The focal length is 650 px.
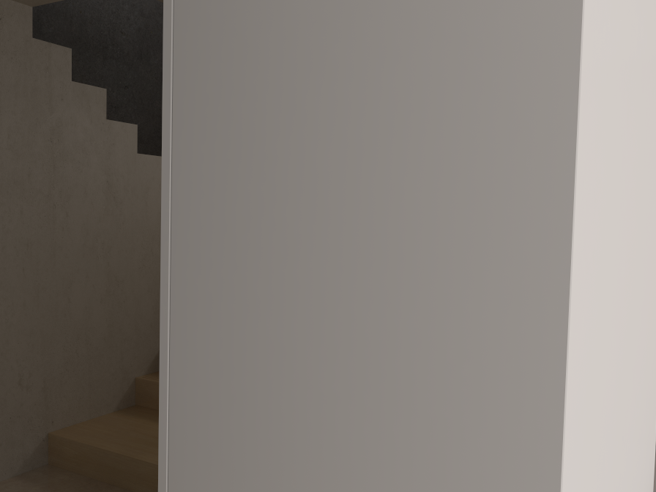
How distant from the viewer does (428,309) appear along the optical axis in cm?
79

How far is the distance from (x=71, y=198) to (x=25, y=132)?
445 mm

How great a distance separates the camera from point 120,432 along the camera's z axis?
3.66 metres

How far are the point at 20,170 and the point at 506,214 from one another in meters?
3.25

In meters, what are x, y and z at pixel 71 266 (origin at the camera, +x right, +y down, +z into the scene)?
(-1.47, 0.12, 3.71)

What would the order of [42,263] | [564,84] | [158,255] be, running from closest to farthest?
[564,84] → [42,263] → [158,255]

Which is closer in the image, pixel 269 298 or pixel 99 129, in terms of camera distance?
pixel 269 298

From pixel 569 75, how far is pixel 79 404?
12.2 ft

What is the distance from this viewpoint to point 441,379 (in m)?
0.78

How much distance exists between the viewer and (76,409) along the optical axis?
3.78 metres

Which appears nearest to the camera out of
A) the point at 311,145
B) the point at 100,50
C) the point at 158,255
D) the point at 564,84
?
the point at 564,84

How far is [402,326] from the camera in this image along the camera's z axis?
0.80 meters

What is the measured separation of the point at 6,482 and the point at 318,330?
10.6 feet

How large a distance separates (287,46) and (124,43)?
15.1 feet

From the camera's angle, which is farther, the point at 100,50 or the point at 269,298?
the point at 100,50

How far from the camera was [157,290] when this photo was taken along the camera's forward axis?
4.32m

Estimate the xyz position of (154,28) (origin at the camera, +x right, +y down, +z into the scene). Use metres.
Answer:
(-1.41, -1.77, 5.26)

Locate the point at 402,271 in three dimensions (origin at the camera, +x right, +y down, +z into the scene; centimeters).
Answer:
(9, 3, 80)

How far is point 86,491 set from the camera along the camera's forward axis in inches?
130

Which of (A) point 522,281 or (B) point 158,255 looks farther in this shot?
(B) point 158,255

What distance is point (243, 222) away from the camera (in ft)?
3.02

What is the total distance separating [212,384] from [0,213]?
9.26 feet

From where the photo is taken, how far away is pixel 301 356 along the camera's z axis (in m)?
0.88
